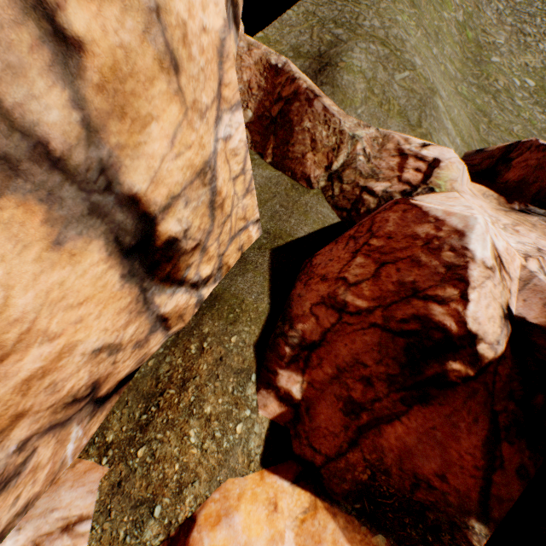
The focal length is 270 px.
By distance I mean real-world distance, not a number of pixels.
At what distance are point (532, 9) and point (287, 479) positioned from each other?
48.2m

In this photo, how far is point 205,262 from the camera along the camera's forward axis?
7.44 meters

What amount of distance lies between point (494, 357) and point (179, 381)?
7.21 meters

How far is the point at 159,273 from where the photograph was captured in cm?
572

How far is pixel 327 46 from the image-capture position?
15125 mm

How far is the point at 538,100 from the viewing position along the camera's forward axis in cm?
2195

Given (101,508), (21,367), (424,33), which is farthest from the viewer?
(424,33)

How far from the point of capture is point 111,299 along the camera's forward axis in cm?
471

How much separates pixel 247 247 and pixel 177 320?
3.69 m

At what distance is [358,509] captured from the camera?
552cm

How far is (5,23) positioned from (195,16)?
279 cm

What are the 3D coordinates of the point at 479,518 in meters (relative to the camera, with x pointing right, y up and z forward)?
(3.59, -4.27, 4.76)

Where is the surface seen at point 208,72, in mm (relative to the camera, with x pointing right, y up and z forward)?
(-1118, 3487, 4738)

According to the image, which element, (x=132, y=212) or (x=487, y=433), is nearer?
(x=132, y=212)

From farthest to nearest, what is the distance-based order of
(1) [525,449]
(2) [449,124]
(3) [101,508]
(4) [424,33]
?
1. (4) [424,33]
2. (2) [449,124]
3. (3) [101,508]
4. (1) [525,449]

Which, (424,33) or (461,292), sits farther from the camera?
(424,33)

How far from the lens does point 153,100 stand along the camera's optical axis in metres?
3.67

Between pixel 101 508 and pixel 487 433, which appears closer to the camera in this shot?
pixel 487 433

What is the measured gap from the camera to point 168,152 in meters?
4.36

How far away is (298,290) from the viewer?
8.27 meters

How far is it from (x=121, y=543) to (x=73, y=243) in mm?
5791

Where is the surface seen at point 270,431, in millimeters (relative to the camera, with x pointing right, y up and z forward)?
(-73, -3868, 6672)

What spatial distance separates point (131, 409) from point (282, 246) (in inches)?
257
